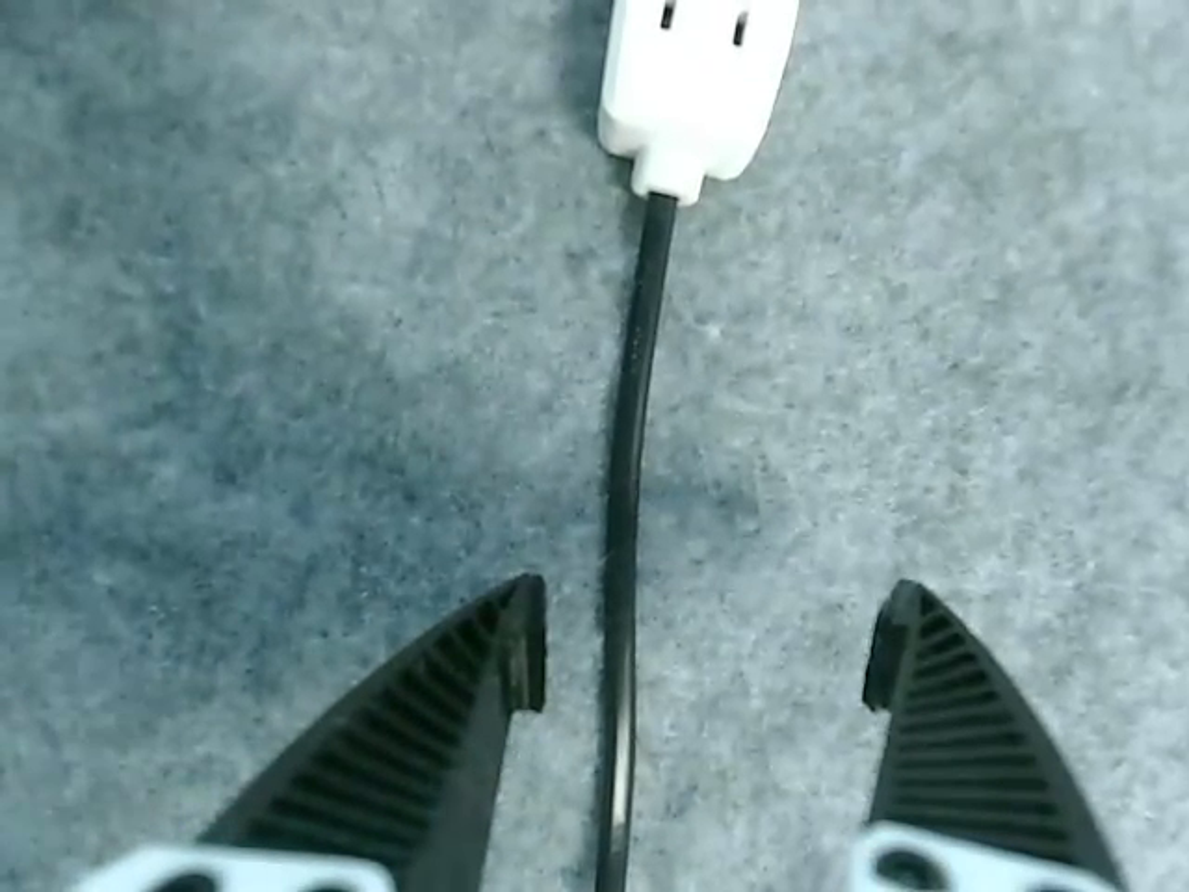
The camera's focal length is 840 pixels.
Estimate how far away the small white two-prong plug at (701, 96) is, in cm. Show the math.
Real span: about 2.7 cm
Edges: (604, 81), (771, 107)
Span in pixels = sqrt((771 - 604)^2 + (107 - 81)^2) = 169 px
Depth = focal length * real span / span in pixels = 840 * 2.7 / 169 = 13.4 cm
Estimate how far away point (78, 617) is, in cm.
14.1
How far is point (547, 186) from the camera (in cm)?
15.0
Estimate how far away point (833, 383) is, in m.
0.150
